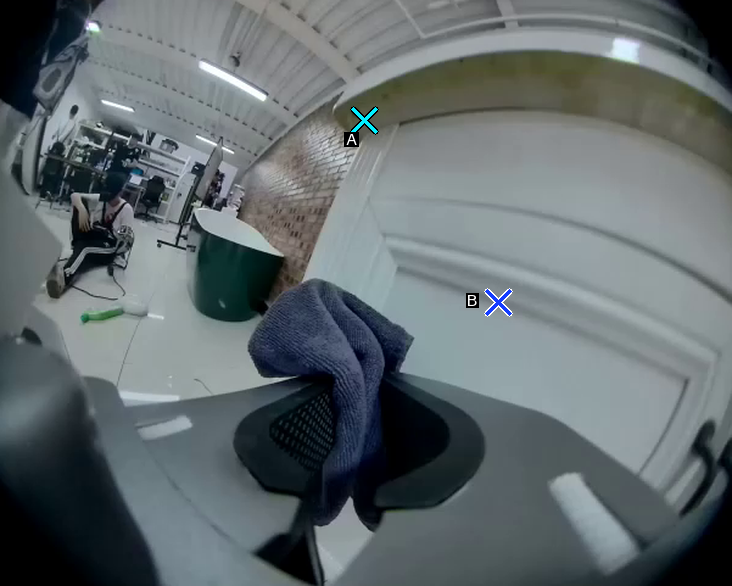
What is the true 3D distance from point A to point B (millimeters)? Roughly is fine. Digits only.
195
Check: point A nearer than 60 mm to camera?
No.
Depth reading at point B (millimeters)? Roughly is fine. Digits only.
74
